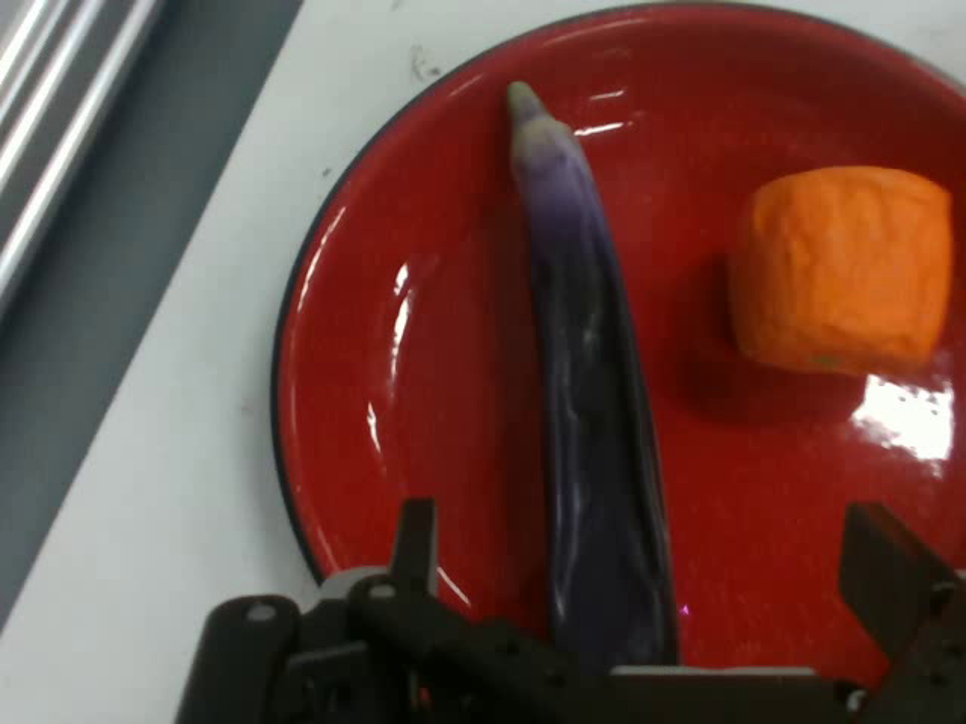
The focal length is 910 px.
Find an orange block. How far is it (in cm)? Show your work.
Location: (844, 270)
Edge pixels: (840, 166), (840, 374)
Apparent size = 374 − 166 = 208 px
True size ≈ 5.7 cm
Depth = focal length × true size ÷ apparent size = 910 × 5.7 ÷ 208 = 24.9 cm
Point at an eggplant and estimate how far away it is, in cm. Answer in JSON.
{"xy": [592, 379], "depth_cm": 25.8}
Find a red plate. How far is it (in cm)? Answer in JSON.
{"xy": [409, 317], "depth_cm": 31.1}
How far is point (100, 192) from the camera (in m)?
0.37
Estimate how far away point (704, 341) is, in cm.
29.9
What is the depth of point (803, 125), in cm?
31.1
